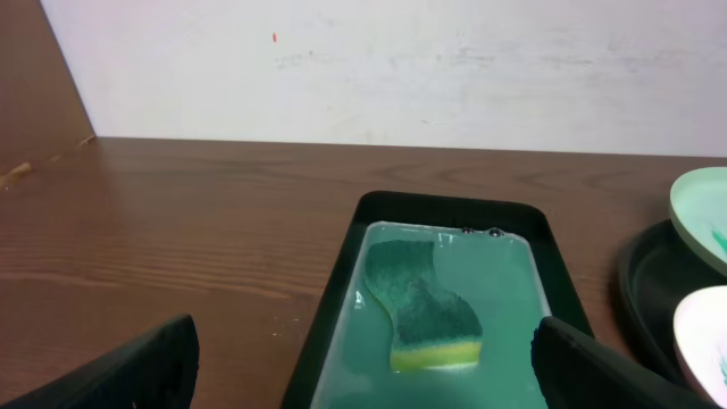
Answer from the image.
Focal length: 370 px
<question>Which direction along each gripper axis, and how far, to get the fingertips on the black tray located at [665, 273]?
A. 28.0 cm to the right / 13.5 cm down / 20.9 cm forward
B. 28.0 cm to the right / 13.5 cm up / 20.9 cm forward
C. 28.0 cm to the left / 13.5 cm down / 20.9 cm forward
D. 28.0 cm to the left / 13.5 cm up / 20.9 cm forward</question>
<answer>A</answer>
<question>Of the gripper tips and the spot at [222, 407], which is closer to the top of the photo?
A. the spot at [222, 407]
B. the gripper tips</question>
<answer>B</answer>
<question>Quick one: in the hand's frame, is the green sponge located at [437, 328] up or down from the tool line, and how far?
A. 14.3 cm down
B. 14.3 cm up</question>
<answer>A</answer>
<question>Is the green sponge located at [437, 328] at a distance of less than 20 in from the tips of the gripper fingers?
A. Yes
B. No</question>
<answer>A</answer>
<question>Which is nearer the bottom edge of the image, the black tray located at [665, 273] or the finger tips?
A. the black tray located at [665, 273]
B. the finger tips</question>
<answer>B</answer>
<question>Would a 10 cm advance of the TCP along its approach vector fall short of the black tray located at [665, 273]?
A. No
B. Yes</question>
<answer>B</answer>
